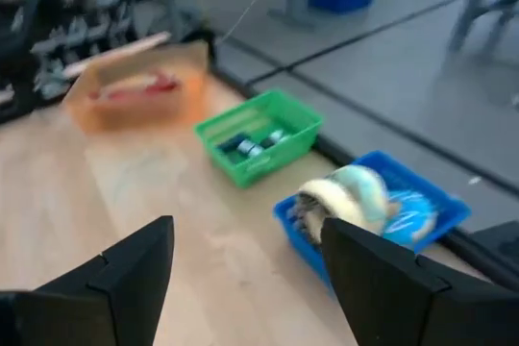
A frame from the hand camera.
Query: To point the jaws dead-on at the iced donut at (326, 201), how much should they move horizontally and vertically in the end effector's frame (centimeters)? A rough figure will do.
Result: Right by 8 cm, then down by 6 cm
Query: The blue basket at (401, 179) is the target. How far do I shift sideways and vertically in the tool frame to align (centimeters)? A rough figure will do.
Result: Right by 19 cm, then down by 7 cm
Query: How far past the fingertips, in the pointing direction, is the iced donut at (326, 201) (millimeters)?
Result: ~148 mm
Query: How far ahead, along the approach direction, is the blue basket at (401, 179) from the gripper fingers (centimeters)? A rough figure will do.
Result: ~22 cm
